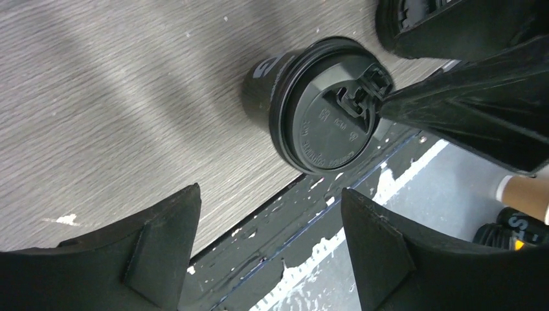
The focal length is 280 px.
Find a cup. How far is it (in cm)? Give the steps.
Pixel: (324, 110)
Opposite edges: (272, 141), (376, 57)
Size in pixels = √((376 - 272)² + (141 - 57)²) = 134 px
Real size ≈ 8.4 cm
Depth = focal length · real size / size in pixels = 280 · 8.4 / 134 = 17.6 cm
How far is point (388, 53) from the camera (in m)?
0.332
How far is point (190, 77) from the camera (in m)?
0.225
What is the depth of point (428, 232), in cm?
8.5
